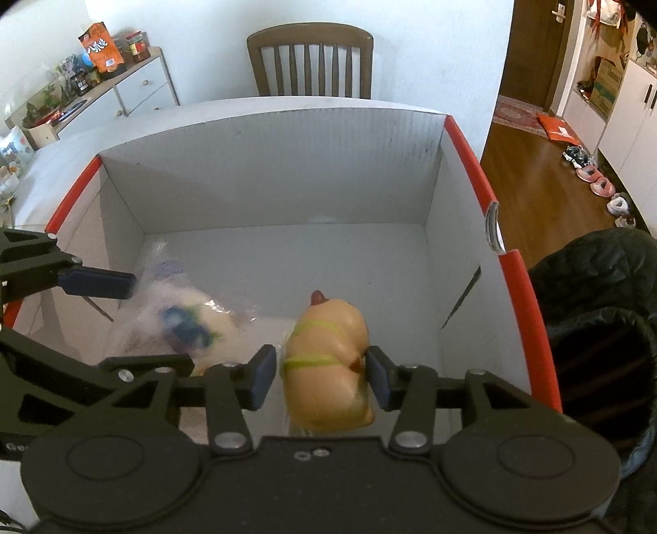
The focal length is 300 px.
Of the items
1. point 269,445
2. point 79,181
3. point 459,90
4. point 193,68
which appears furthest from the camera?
point 193,68

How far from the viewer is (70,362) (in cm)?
8.4

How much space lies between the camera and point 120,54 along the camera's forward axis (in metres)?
0.72

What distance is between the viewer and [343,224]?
258mm

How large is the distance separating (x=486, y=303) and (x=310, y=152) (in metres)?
0.15

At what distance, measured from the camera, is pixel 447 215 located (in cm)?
18.7

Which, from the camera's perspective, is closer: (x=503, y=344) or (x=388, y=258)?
(x=503, y=344)

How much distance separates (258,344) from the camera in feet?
0.68

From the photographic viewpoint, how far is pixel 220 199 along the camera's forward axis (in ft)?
0.79

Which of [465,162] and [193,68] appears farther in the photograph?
[193,68]

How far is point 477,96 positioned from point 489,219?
1.09 meters

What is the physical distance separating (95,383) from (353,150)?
203 millimetres

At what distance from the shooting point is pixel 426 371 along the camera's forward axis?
0.09 meters

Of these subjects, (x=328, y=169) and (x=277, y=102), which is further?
(x=277, y=102)

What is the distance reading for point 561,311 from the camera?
0.34 m

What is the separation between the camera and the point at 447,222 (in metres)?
0.19

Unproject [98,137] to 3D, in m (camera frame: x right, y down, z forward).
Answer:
(-0.476, -0.307, 0.471)

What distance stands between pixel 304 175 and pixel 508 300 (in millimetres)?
169

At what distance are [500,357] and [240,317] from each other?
0.570ft

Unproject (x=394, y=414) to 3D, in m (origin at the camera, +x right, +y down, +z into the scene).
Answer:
(0.043, 0.078, 0.164)

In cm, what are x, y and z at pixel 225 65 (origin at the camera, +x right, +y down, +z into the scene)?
(-37.1, -83.6, 93.0)

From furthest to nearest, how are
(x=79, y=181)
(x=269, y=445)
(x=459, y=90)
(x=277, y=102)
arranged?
(x=459, y=90), (x=277, y=102), (x=79, y=181), (x=269, y=445)

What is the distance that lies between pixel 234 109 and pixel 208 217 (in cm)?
27.6
